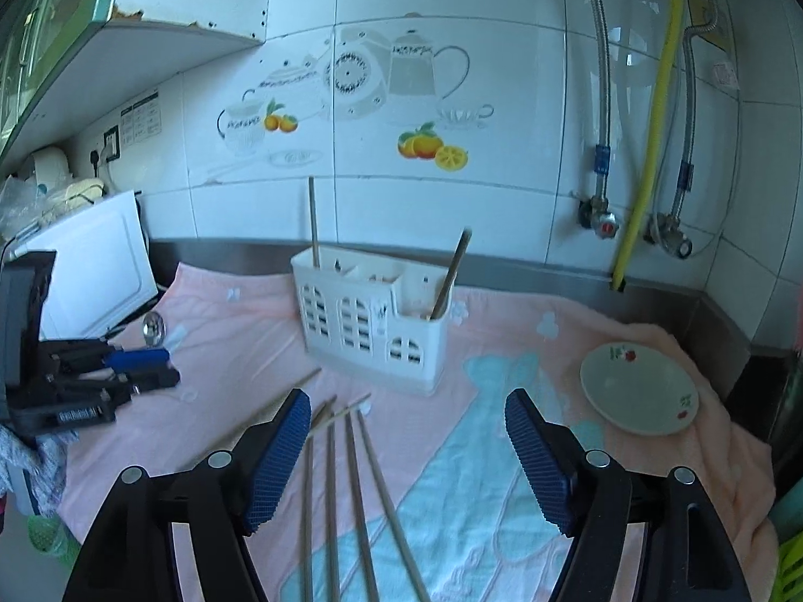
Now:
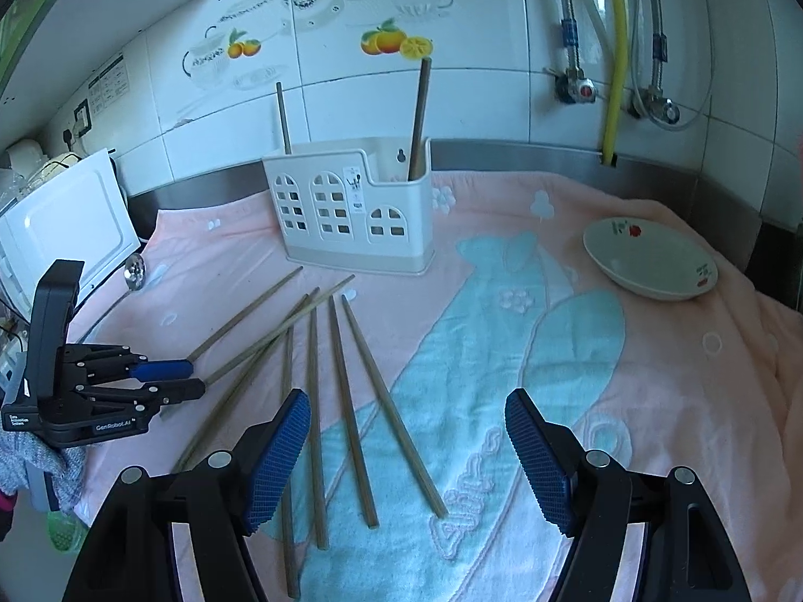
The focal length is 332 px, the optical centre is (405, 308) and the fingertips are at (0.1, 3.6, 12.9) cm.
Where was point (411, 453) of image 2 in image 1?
[409, 560]
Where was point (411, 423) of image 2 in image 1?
[411, 538]
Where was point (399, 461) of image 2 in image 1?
[400, 568]
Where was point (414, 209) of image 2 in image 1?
[432, 344]
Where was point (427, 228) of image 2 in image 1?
[440, 355]
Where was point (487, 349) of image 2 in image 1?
[480, 479]
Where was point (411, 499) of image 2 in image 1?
[407, 597]
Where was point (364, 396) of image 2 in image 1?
[374, 511]
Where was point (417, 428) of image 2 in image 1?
[415, 543]
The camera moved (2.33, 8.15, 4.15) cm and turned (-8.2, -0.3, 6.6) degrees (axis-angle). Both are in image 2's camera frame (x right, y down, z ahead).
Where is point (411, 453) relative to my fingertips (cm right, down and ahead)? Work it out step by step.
In image 1: (409, 560)
Lens distortion: too large to triangulate
Depth ≈ 20.1 cm
Right of the camera ≈ 0.4 cm
Down from the camera ≈ 9.4 cm
Offset = (right, down, depth) - fingertips = (0.4, 9.4, 20.1) - (0.1, 3.6, 12.9) = (0.3, 5.8, 7.2) cm
Between the fingers? no
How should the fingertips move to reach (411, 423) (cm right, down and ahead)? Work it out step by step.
In image 1: (411, 538)
Lens distortion: too large to triangulate
Depth ≈ 22.0 cm
Right of the camera ≈ 0.4 cm
Down from the camera ≈ 7.9 cm
Offset = (right, down, depth) - fingertips = (0.4, 7.9, 22.0) - (0.1, 3.6, 12.9) = (0.3, 4.3, 9.1) cm
Between the fingers? no
